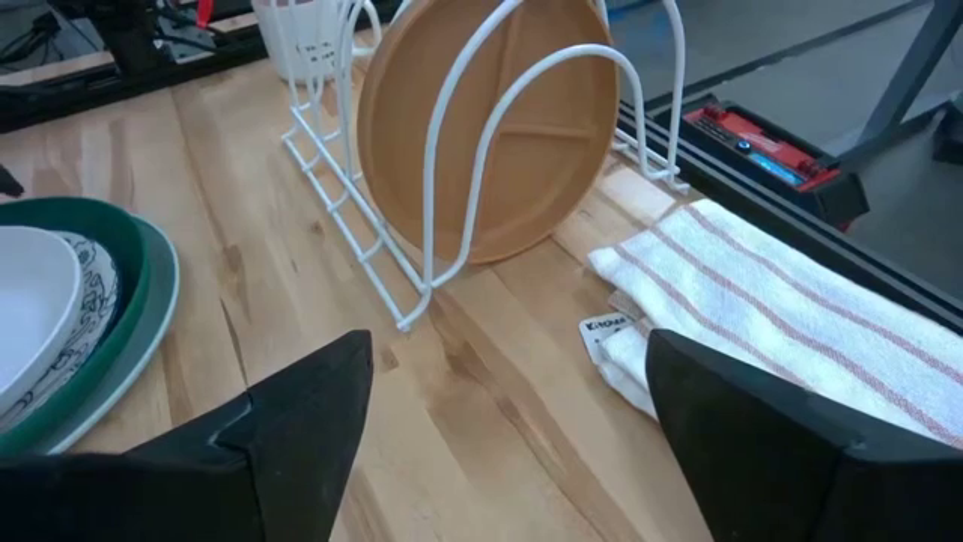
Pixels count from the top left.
<question>need to line up on the brown plate at (552, 137), how much each way
(a) left by 39 mm and up by 21 mm (b) left by 39 mm and down by 21 mm (c) right by 39 mm and up by 21 mm (d) right by 39 mm and down by 21 mm</question>
<answer>(c)</answer>
<question>From this vantage point, how far off is the brown plate at (552, 137)?
(a) 784 mm (b) 511 mm (c) 333 mm</question>
<answer>(c)</answer>
<question>how far left-right is the white plate at (41, 291) relative to the hand
(a) right by 308 mm (b) left by 308 mm</question>
<answer>(b)</answer>
<question>Give the along-axis distance from the fingertip plane to the white plate at (41, 291).
(a) 106 mm (b) 206 mm (c) 54 mm (d) 28 mm</question>
<answer>(b)</answer>
